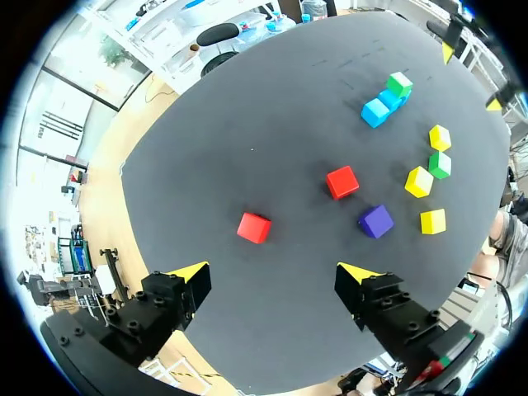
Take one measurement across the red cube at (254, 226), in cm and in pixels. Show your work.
True size ≈ 3.3 cm
Opposite edges: (249, 240), (259, 215)
Size in the image = sqrt((259 - 249)^2 + (240 - 215)^2) = 27 px
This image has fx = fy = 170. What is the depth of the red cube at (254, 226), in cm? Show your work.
Depth = focal length * true size / size in the image = 170 * 3.3 / 27 = 20.8 cm
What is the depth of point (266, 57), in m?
0.282
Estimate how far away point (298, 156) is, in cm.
23.8
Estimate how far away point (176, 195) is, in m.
0.281
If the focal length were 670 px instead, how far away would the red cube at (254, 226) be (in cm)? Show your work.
Depth = focal length * true size / size in the image = 670 * 3.3 / 27 = 81.9 cm
